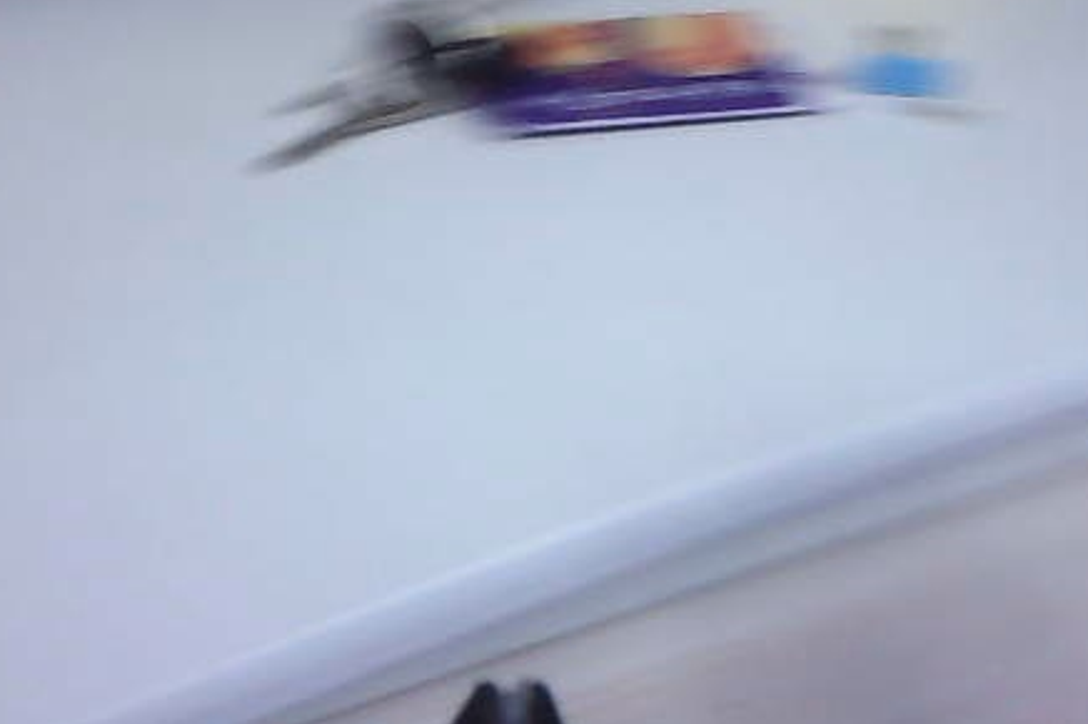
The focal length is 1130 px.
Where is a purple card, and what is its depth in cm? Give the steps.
Position in the image: (675, 66)
Edges: (510, 81), (774, 60)
Size in pixels = √((774 − 510)² + (81 − 60)²) = 265 px
True size ≈ 8.6 cm
Distance from the camera = focal length × true size ÷ size in pixels = 1130 × 8.6 ÷ 265 = 36.7 cm
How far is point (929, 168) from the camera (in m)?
0.32
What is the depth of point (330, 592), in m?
0.20
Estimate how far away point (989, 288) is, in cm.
28.0
